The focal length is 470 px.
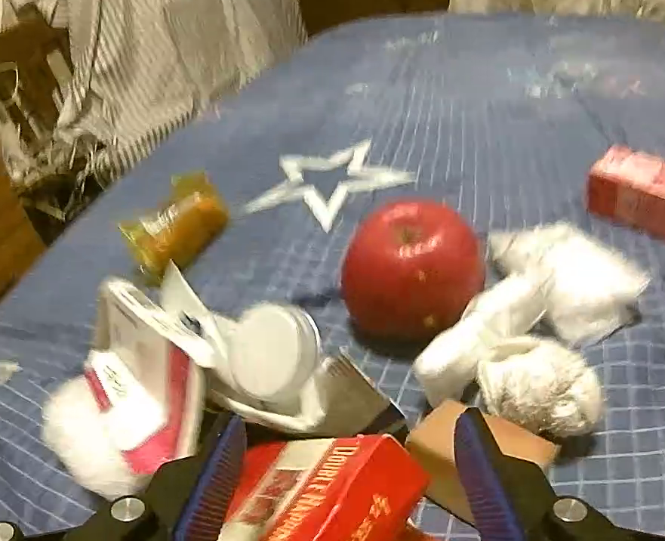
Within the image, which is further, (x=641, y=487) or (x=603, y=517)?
(x=641, y=487)

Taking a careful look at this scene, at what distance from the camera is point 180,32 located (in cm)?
126.7

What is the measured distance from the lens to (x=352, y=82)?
2.123 feet

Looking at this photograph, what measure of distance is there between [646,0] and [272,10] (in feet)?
4.950

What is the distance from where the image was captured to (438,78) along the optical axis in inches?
23.26

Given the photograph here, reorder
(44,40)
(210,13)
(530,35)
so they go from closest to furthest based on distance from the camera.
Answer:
1. (530,35)
2. (44,40)
3. (210,13)

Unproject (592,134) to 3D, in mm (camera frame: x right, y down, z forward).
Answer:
(250, -136, 388)

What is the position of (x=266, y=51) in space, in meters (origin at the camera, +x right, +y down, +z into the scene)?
(-0.257, -0.848, 1.639)

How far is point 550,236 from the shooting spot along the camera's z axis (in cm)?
24.2

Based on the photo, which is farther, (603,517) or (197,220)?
(197,220)

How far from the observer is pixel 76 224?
19.72 inches

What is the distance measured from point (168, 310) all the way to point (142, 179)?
1.312 ft

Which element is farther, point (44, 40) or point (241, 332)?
point (44, 40)

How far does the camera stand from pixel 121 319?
0.688ft

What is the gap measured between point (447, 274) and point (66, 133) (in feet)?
4.126

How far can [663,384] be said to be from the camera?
0.175 meters

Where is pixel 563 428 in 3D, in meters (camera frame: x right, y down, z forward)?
(0.087, 0.058, 0.152)

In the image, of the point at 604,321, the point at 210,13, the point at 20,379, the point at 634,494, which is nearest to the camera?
the point at 634,494

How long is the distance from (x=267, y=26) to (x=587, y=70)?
4.991ft

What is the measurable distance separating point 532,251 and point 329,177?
22.5 centimetres

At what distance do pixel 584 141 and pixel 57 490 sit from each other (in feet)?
1.623

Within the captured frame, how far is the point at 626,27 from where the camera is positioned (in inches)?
29.53

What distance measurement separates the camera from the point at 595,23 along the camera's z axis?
2.593 ft
